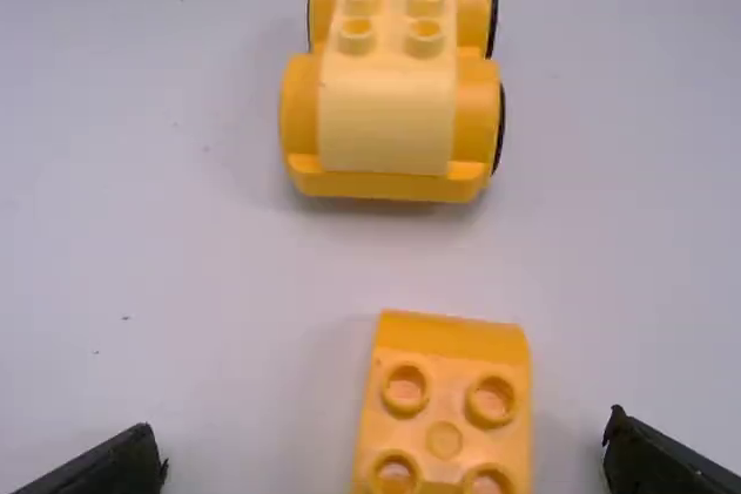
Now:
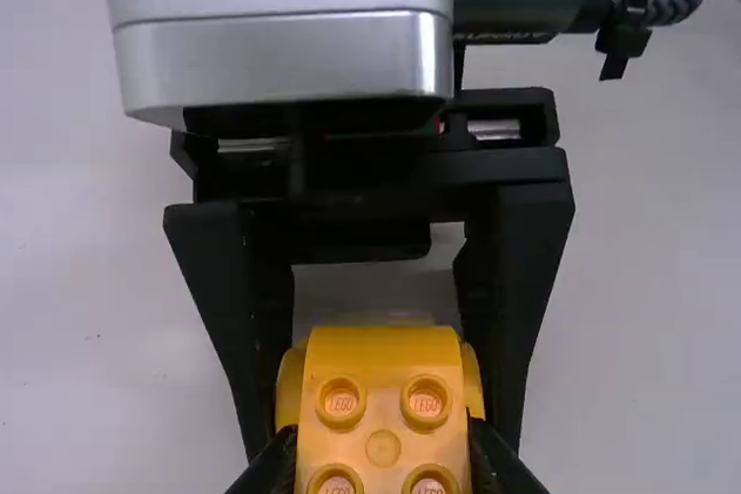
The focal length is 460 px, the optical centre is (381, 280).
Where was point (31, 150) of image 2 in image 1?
out of view
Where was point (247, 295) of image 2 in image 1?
out of view
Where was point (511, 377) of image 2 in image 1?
moved
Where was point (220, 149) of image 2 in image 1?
out of view
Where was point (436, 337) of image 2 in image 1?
moved
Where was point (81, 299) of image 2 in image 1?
out of view
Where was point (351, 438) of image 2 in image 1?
moved
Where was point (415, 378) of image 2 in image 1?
moved
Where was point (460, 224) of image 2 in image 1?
out of view
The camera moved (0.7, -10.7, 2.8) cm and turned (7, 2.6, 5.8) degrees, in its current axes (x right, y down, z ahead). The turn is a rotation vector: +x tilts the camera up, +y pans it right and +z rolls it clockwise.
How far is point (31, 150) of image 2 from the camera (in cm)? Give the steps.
In image 1: out of view, so can't triangulate
Estimated depth ≈ 23.2 cm
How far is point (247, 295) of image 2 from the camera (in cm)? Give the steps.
In image 1: out of view, so can't triangulate
Estimated depth ≈ 10.9 cm
